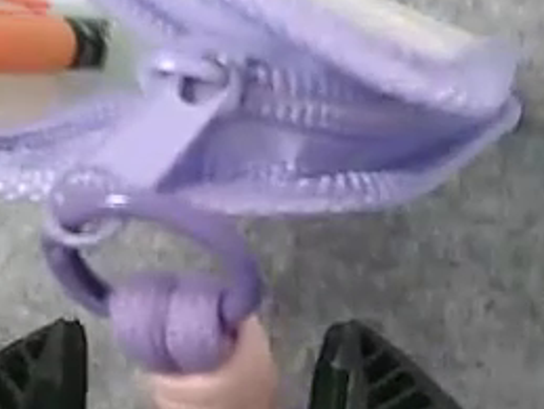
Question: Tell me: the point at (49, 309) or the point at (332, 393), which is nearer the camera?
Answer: The point at (332, 393) is in front.

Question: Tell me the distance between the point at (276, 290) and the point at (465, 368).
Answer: 2.1 inches

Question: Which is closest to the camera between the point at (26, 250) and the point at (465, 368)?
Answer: the point at (465, 368)

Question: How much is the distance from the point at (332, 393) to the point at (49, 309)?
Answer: About 6.5 inches, straight-line.

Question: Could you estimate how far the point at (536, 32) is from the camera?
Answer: I'd say 11.5 inches.

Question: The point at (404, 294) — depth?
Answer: 10.0 inches or so.

